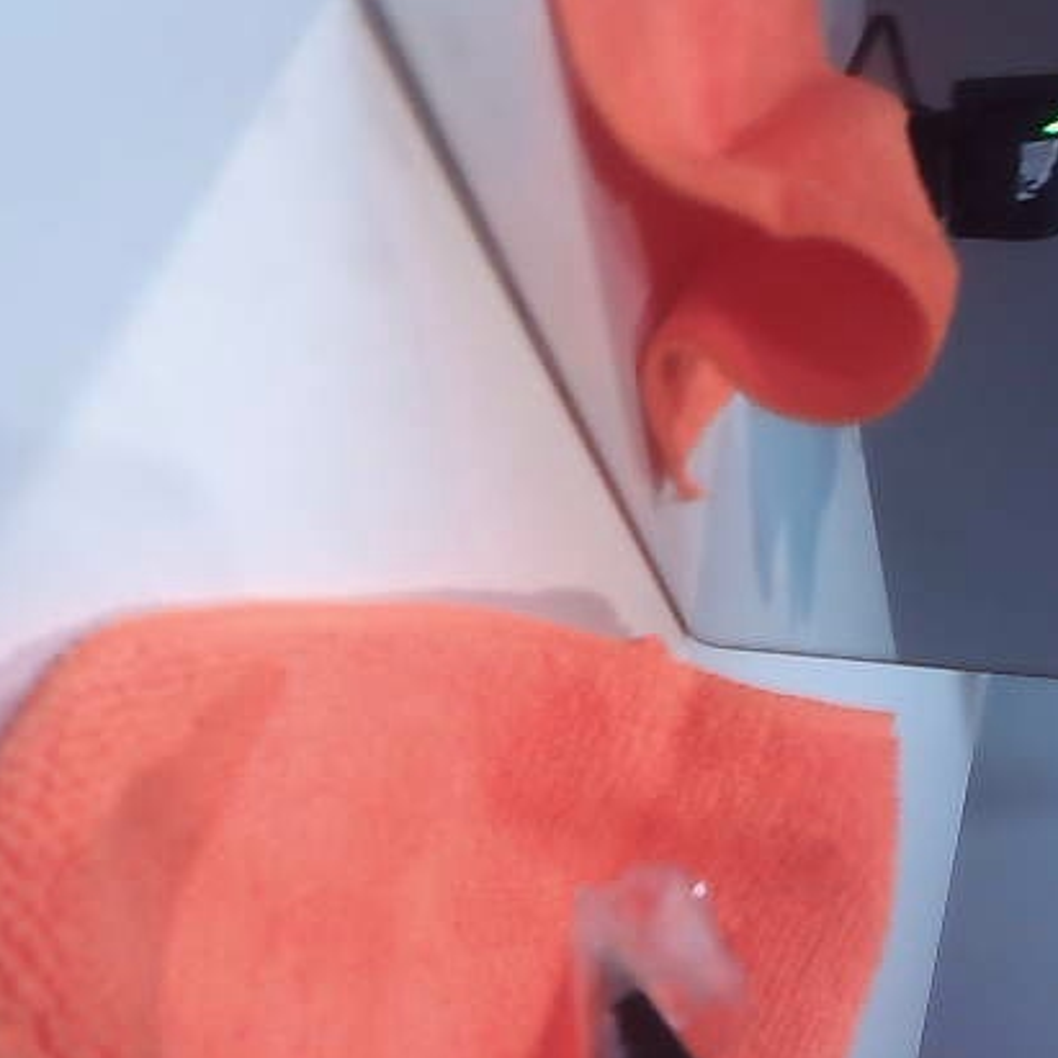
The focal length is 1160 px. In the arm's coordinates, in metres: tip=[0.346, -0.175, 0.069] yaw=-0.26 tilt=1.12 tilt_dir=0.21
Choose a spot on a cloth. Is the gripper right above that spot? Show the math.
Cloth: pixel (243, 897)
Going straight down, the gripper lands at: (86, 926)
Gap right in the image ≈ 0.029 m
Gap up in the image ≈ -0.009 m, ignoring height (the point only appears above the landing spot because of the viewpoint)
Image right, in the arm's axes = (cos(yaw), sin(yaw)) = (cos(-0.26), sin(-0.26)) = (0.966, -0.257)
Image up, in the arm's axes = (-sin(yaw), cos(yaw)) = (0.257, 0.966)
Move = gap right × image right + gap up × image up = 0.029 × (0.966, -0.257) + (-0.009) × (0.257, 0.966) = (0.026, -0.016) m
New position = tip + move = (0.346, -0.175) + (0.026, -0.016) = (0.372, -0.191) m
Distance to move = √(0.026² + (-0.016)²) = 0.031 m
Lined up (within 0.02 m)? 0.031 ≥ 0.02, so no
